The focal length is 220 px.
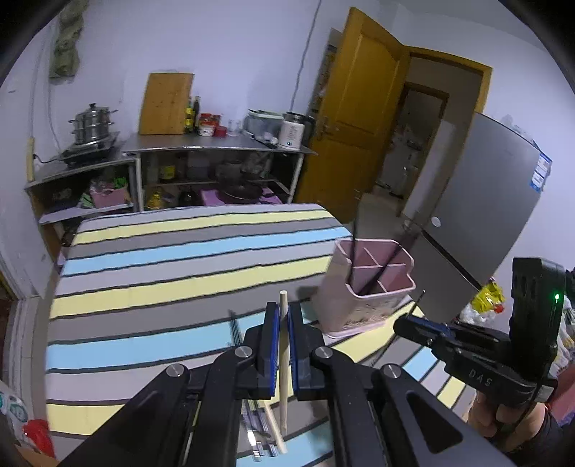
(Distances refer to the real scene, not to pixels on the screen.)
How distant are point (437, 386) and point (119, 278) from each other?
25.68 inches

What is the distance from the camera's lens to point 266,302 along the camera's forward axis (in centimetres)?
38.6

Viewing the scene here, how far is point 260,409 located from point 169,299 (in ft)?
0.760

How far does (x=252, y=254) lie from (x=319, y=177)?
1.396 meters

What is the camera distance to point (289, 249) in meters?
0.522

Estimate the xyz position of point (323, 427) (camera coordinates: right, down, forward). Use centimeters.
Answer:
(5.4, 24.3, 22.8)

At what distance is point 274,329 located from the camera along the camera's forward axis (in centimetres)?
9.4

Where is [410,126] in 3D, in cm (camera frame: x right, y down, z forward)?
(218.5, -214.7, 291.3)

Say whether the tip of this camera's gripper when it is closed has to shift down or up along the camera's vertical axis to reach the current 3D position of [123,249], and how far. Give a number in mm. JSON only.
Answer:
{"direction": "up", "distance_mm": 38}

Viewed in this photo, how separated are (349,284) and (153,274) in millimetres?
348

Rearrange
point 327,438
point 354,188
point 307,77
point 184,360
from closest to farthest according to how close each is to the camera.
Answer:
1. point 327,438
2. point 184,360
3. point 307,77
4. point 354,188

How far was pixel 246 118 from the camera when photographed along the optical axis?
140.8cm

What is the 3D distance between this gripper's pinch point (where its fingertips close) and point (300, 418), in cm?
22.1

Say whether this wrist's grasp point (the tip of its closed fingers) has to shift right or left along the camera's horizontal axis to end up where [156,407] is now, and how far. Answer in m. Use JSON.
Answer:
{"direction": "left", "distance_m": 0.038}

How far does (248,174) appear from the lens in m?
1.581

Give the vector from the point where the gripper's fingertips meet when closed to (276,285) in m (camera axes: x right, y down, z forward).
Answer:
(-0.016, 0.031, 0.293)

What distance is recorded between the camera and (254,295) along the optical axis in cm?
39.1

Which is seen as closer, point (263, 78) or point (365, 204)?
point (263, 78)

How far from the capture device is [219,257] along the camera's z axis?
444 millimetres

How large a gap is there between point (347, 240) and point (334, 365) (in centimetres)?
29.9

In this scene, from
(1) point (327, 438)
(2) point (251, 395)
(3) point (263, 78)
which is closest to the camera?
(2) point (251, 395)

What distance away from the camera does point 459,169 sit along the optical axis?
31.73 inches

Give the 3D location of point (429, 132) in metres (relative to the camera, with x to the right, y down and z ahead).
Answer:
(2.314, -1.905, 2.585)

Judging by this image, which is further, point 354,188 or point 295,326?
point 354,188

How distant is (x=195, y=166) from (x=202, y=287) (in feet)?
4.160

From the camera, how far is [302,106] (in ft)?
5.103

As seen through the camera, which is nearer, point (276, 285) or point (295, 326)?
point (295, 326)
